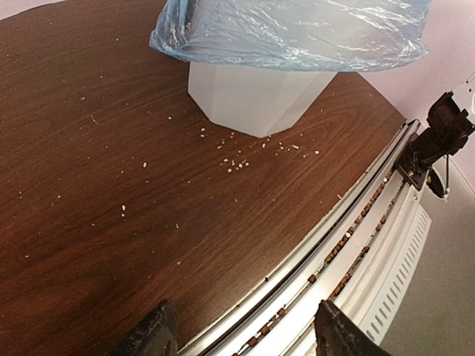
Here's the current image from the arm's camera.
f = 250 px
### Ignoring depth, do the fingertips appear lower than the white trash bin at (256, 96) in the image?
yes

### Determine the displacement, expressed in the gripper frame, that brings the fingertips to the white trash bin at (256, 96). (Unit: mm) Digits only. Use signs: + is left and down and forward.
-10, -69, 197

